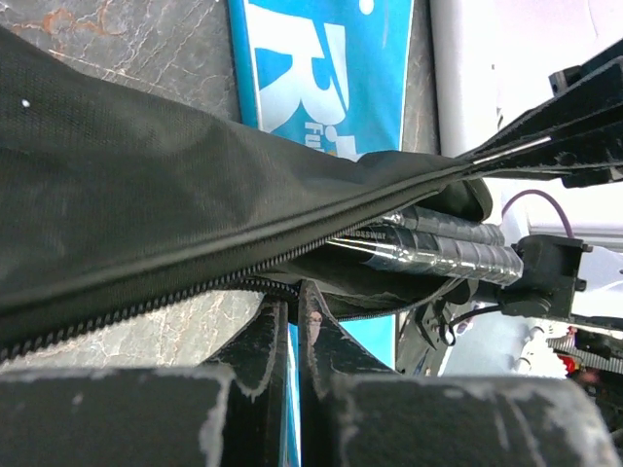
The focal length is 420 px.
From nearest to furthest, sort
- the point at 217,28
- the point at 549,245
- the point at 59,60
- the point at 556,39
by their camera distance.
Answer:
the point at 59,60, the point at 217,28, the point at 549,245, the point at 556,39

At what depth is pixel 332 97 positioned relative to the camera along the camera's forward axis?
34.0cm

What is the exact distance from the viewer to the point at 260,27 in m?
0.283

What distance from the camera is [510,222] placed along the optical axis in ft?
2.443

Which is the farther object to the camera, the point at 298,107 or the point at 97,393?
the point at 298,107

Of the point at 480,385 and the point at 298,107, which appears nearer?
the point at 480,385

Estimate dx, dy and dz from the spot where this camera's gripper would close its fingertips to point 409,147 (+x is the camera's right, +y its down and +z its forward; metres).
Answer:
(0.114, -0.115, 0.322)

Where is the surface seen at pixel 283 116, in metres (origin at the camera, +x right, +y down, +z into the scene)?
(-0.020, -0.084, 0.303)

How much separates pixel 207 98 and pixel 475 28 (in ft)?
1.165

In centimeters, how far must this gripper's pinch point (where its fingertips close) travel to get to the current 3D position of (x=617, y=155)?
18.5

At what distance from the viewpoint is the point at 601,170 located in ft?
0.839

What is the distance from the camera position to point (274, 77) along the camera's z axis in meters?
0.295

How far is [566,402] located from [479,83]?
0.517 m

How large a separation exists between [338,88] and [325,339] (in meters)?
0.291

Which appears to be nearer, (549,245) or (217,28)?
(217,28)

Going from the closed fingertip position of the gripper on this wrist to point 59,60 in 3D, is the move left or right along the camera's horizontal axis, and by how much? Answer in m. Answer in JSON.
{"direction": "left", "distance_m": 0.118}

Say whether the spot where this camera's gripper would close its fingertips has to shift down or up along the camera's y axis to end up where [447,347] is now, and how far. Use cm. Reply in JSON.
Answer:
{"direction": "down", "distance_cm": 13.3}

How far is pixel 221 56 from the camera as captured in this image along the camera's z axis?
277 millimetres

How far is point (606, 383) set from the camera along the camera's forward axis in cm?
399.3

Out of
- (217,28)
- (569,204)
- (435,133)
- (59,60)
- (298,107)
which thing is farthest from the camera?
(569,204)

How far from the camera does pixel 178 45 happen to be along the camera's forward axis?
0.831 feet

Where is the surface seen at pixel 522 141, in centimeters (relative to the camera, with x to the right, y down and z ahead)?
(12.6, -5.5, 25.4)

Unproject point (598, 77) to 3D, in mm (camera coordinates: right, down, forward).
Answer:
(143, -78, 213)

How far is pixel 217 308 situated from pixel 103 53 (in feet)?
0.547

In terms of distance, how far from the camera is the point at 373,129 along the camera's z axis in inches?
14.77

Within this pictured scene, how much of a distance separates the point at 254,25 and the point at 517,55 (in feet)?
1.408

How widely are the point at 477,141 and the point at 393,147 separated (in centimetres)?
15.6
